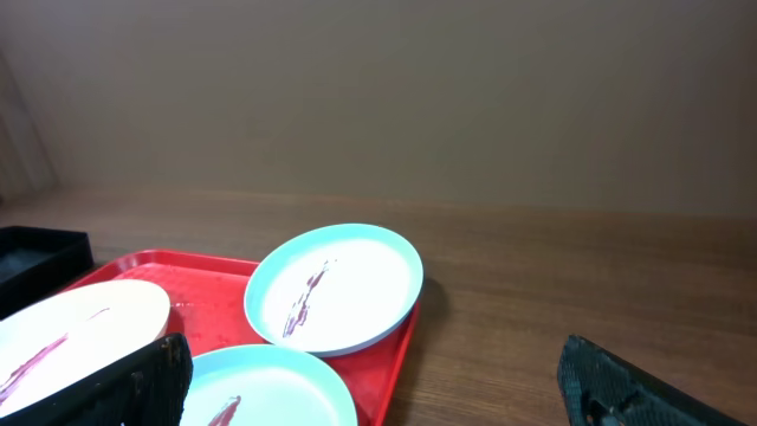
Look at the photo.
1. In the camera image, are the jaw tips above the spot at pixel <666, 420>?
yes
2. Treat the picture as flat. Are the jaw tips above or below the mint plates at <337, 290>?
below
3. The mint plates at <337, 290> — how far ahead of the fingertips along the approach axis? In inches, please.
around 10.5 in
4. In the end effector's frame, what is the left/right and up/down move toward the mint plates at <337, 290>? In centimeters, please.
4.2 cm to the left, 17.7 cm down
